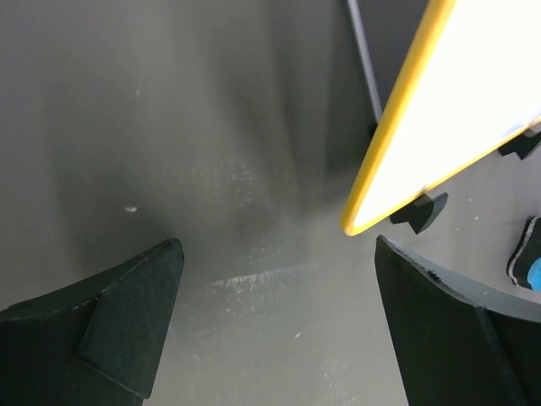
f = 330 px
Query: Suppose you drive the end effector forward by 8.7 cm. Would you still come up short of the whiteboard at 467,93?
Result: No
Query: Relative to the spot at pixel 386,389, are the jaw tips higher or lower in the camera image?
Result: Higher
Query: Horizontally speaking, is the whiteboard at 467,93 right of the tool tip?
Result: Yes
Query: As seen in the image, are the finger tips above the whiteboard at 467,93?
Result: No
